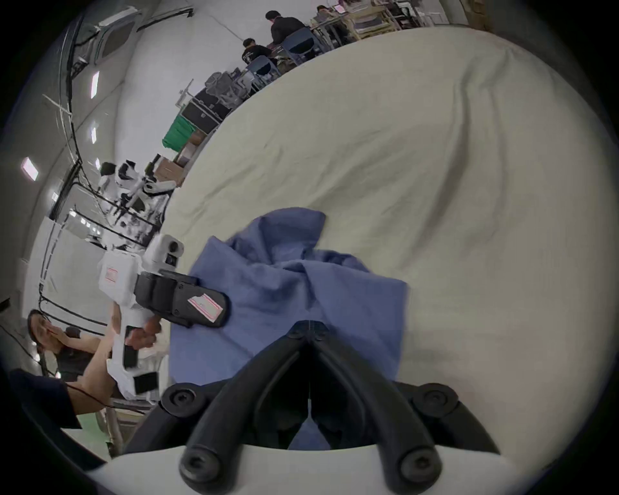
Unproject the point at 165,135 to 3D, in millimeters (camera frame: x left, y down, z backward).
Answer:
(6953, -5441, -5906)

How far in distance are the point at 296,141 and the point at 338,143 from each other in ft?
0.357

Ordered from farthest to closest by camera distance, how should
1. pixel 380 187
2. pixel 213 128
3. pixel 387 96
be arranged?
1. pixel 213 128
2. pixel 387 96
3. pixel 380 187

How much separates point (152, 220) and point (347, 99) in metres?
3.608

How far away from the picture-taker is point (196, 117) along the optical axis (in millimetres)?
3543

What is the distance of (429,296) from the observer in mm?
120

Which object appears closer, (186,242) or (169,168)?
(186,242)

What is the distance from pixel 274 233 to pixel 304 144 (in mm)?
185

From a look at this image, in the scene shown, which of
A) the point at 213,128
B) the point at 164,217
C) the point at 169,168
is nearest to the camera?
the point at 164,217

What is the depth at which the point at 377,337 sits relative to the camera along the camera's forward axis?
0.419 feet

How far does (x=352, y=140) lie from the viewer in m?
0.231

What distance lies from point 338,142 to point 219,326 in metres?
0.303

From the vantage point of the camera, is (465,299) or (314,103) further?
(314,103)

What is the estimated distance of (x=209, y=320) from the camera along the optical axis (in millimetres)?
195

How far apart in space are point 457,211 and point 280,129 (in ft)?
1.378

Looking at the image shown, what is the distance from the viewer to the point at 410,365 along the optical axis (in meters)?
0.106

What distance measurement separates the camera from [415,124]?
0.591 feet

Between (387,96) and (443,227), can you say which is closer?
(443,227)

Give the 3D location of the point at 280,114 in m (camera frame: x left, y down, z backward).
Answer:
(0.085, -0.394, -0.444)

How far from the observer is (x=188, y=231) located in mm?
486

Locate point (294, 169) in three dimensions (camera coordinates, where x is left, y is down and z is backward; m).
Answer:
(0.024, -0.126, -0.278)

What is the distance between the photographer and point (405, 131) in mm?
185

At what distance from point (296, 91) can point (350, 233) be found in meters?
0.618
